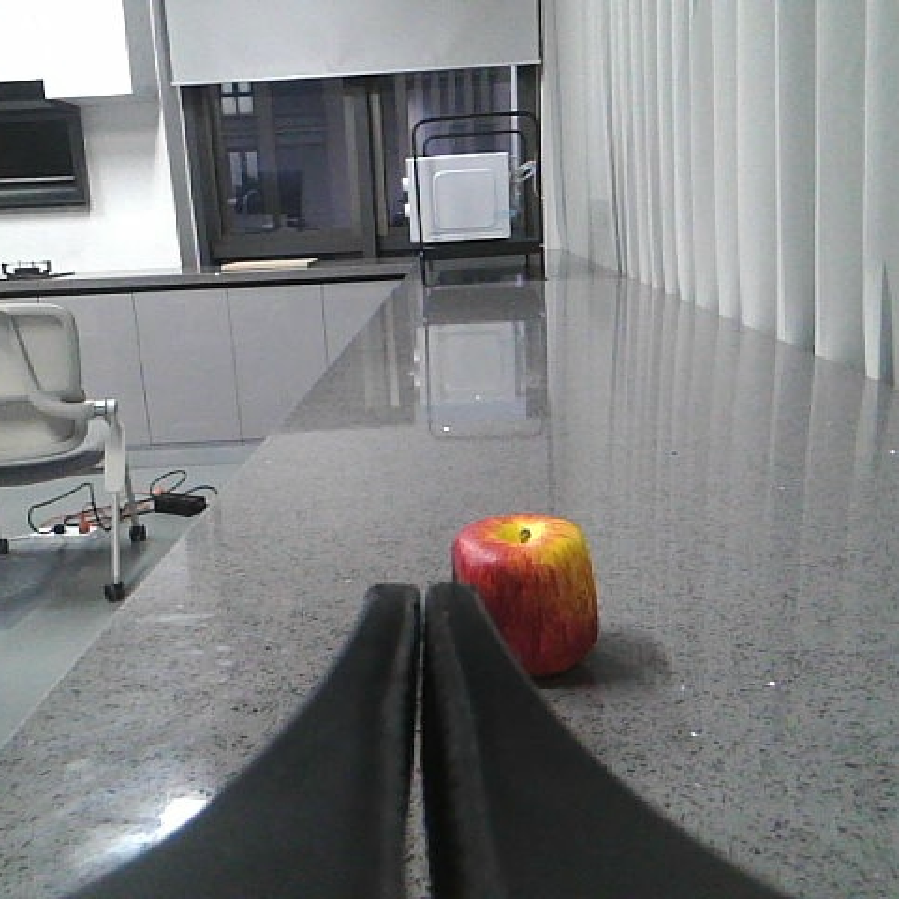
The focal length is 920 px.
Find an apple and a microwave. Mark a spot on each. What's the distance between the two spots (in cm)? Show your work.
Apple: at (529, 590), depth ≈ 40.4 cm
Microwave: at (472, 197), depth ≈ 272.6 cm
Gap across the image ≈ 73.8 cm
Depth gap = 272.6 - 40.4 = 232.2 cm
Total distance = √(gap across the image² + depth gap²) = √(73.8² + 232.2²) = 243.6 cm
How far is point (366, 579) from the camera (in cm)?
55.6
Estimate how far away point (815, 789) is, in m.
0.335
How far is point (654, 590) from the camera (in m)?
0.513
